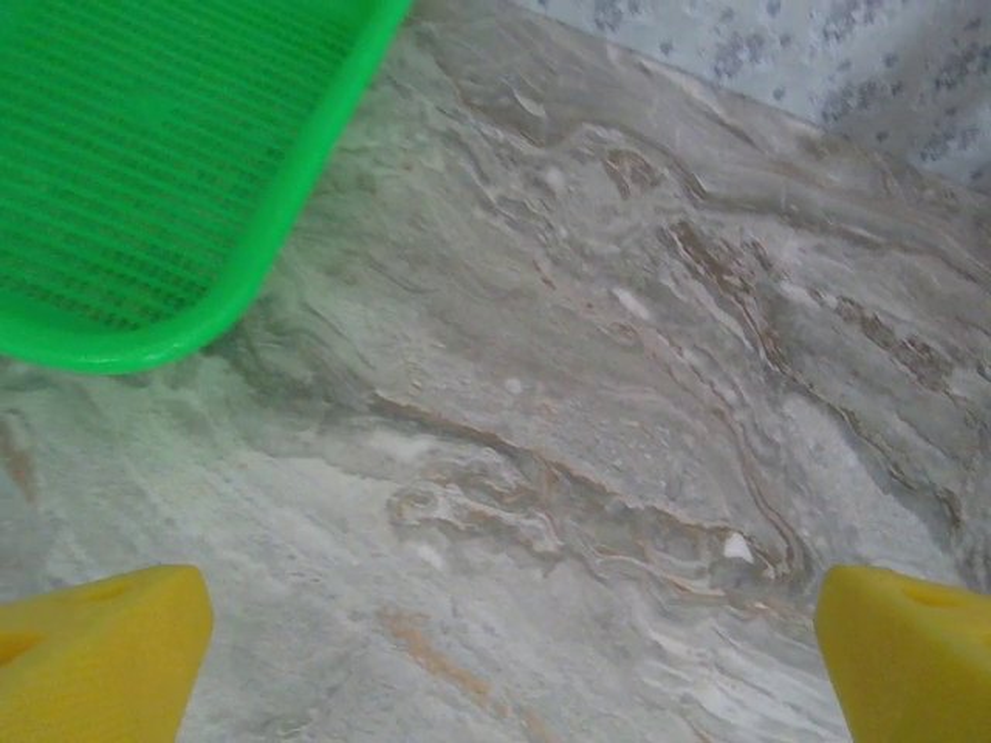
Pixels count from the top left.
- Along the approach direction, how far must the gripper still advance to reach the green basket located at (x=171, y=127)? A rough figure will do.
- Approx. 0.33 m.
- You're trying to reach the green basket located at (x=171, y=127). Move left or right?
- The green basket located at (x=171, y=127)? left.
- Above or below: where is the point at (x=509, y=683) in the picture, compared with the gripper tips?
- In the picture, the point at (x=509, y=683) is below the gripper tips.
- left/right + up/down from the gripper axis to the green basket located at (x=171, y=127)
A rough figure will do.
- It's 0.21 m left and 0.05 m up in the gripper's frame.
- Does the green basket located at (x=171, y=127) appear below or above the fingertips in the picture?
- The green basket located at (x=171, y=127) appears above the fingertips in the picture.
